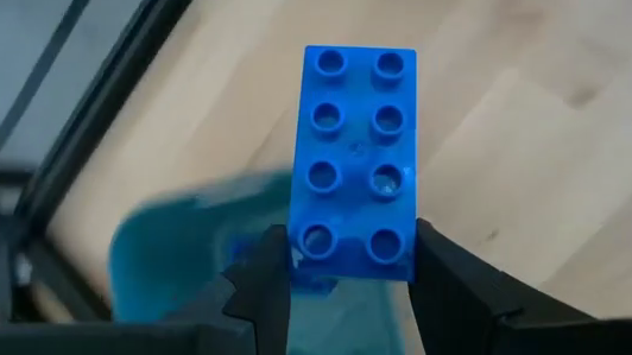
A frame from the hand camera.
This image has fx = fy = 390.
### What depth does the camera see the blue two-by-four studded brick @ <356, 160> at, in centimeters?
The depth is 9.8 centimeters.

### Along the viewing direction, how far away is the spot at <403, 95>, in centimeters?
Approximately 10.2 centimeters.

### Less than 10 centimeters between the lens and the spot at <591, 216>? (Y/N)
N

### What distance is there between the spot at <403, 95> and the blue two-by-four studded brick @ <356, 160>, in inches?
0.9 inches or so.

